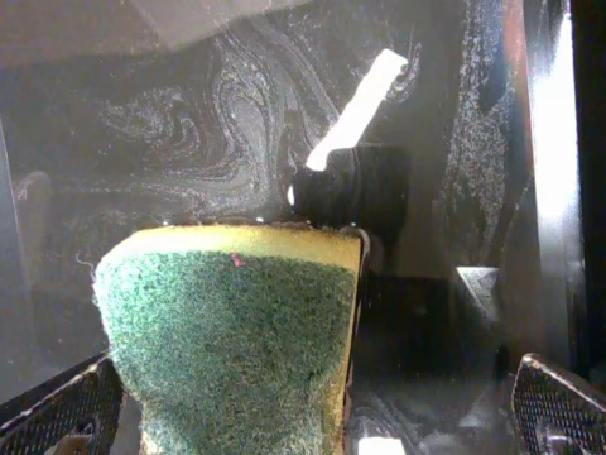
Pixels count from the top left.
1. What movement along the gripper's own three axes takes its tips to the upright green-and-yellow sponge near [232, 329]? Answer in a sentence.
Head 0.017 meters left, 0.018 meters up and 0.006 meters back.
